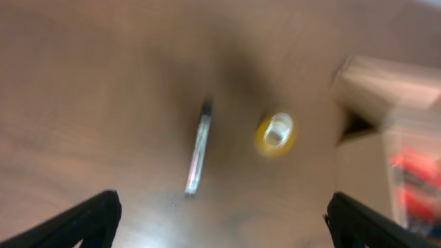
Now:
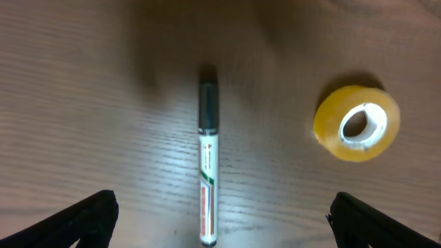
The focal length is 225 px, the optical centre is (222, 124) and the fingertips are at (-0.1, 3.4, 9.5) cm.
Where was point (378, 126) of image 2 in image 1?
[285, 134]
